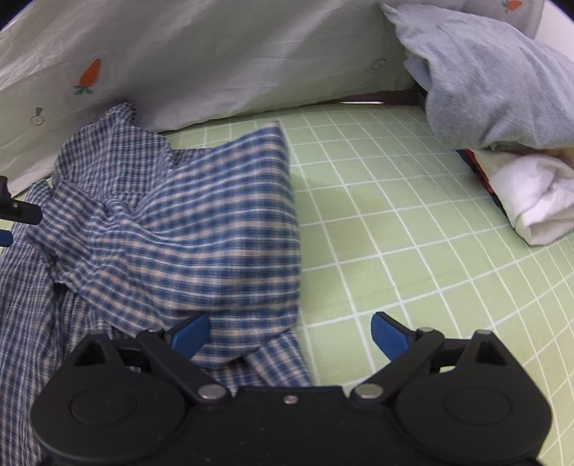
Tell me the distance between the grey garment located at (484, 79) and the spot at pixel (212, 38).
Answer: 315 mm.
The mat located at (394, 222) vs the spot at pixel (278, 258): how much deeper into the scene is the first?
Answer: 61 mm.
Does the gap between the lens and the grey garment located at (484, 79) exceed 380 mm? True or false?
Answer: False.
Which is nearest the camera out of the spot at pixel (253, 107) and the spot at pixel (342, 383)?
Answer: The spot at pixel (342, 383).
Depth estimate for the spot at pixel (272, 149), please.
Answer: 173 mm.
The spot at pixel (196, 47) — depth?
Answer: 260 mm.
